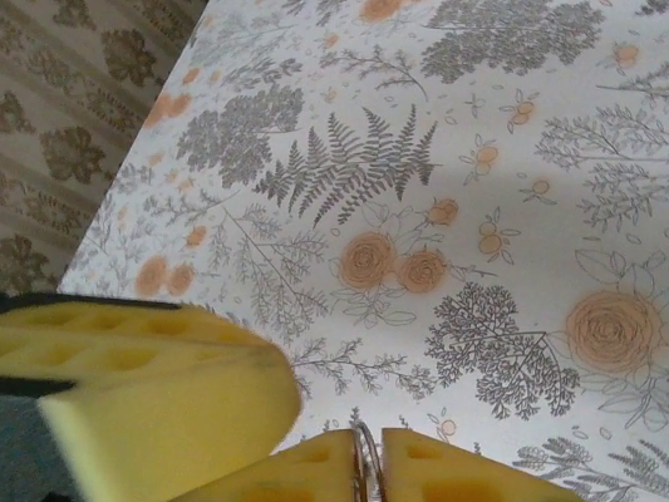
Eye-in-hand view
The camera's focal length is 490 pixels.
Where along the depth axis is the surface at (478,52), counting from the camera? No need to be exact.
337 millimeters
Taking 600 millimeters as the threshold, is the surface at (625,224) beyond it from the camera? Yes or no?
no
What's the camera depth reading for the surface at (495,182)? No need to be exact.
287 millimeters
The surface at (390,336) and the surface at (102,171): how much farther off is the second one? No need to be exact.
337 millimeters
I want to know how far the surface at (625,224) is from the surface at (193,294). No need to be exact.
305 millimeters
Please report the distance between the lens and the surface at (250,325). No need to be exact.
347 millimeters
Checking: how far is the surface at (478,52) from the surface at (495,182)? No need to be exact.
109 millimeters
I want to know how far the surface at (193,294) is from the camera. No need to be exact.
394 millimeters
